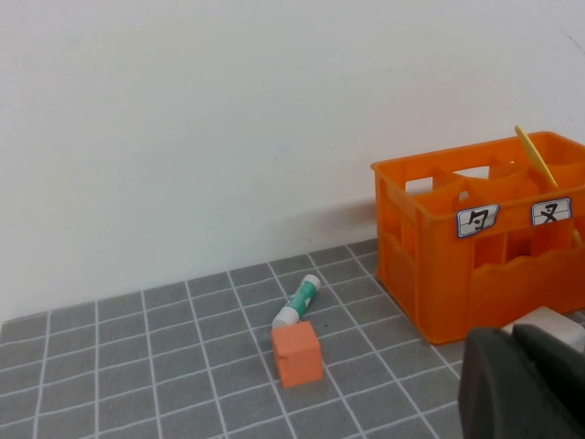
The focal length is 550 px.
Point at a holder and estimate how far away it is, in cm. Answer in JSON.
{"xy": [484, 238], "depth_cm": 47.1}
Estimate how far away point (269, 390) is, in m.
0.478
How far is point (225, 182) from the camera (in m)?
0.627
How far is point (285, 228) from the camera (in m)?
0.672
